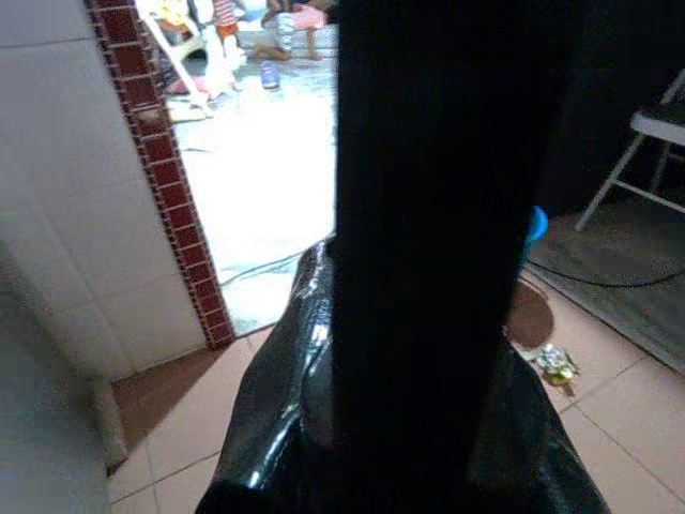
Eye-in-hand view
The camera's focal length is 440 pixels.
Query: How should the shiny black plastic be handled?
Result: Gently, so that it doesn't tear.
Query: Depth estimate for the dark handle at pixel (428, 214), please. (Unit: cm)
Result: 5.4cm.
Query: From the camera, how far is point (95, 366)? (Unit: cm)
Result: 101.2cm.
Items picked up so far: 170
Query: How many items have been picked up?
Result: So far, 170 items have been picked up.
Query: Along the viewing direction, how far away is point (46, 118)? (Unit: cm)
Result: 70.4cm.
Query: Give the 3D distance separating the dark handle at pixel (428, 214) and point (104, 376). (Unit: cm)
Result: 118.0cm.
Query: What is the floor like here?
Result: The floor nearby is covered in light pinkish-beige tiles.
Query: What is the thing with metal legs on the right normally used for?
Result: It looks like a folding chair, which is used for sitting on.
